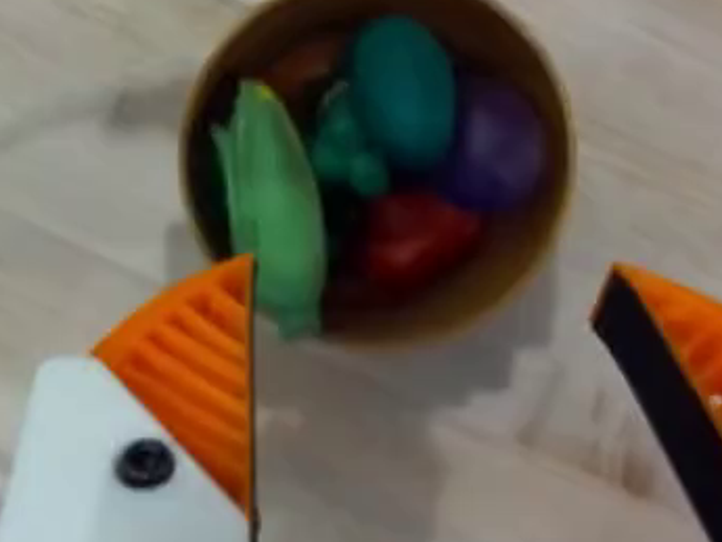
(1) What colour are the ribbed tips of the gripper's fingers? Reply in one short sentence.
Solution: The ribbed tips are orange.
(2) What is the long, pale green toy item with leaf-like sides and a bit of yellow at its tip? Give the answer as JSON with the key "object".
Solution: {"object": "toy ear of corn"}
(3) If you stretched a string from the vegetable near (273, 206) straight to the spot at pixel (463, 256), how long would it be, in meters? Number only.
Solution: 0.095
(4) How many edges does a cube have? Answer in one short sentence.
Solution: A cube has 12 edges.
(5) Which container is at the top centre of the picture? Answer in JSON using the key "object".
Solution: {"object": "bowl"}
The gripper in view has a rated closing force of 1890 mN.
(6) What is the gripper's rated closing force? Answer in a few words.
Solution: 1890 mN
